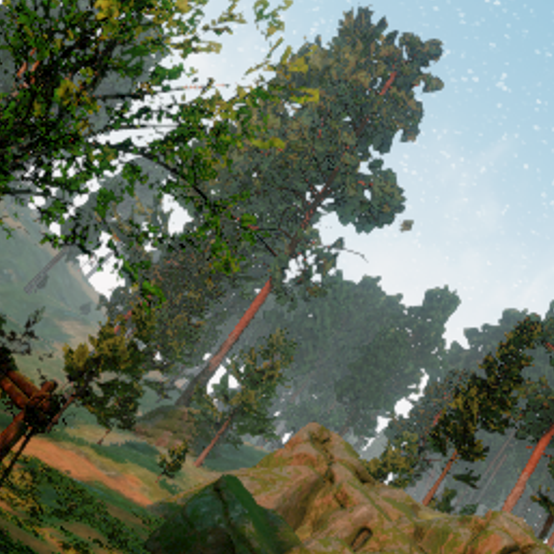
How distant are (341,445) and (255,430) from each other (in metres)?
20.7

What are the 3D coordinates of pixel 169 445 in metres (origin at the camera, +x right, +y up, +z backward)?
(-12.03, -18.75, -74.11)

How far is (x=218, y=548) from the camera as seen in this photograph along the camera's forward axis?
1234 inches

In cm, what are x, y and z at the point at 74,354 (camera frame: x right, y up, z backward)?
(-1410, -553, -4655)

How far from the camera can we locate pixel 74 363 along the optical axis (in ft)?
153

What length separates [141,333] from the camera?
4940 cm

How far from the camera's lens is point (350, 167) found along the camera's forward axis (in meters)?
81.2

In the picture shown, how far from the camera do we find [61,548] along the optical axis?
21.3 metres

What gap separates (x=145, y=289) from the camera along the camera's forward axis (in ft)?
78.3

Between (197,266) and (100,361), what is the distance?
103 feet

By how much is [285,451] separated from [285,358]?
69.1 ft

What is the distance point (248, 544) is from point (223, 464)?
4475 centimetres

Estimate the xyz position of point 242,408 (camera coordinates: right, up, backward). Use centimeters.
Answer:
(-363, -1339, -6796)

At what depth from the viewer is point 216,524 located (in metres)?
31.6

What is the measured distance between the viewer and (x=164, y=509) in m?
39.5

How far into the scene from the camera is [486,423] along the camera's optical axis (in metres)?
51.8
